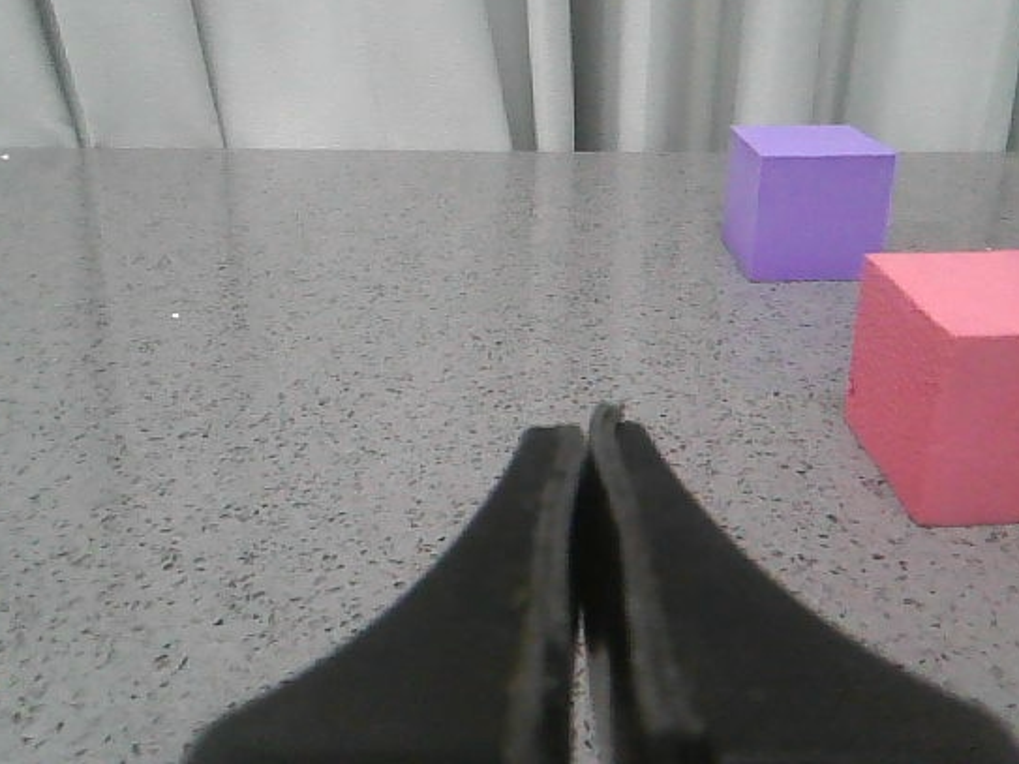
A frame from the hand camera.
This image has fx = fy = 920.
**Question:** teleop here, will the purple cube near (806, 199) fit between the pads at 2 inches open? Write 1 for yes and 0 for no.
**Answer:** 0

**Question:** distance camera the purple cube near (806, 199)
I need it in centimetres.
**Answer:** ~40.9 centimetres

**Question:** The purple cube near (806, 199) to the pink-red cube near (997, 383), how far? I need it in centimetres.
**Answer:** ~18.0 centimetres

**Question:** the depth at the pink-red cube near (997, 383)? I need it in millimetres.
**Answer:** ~240 millimetres

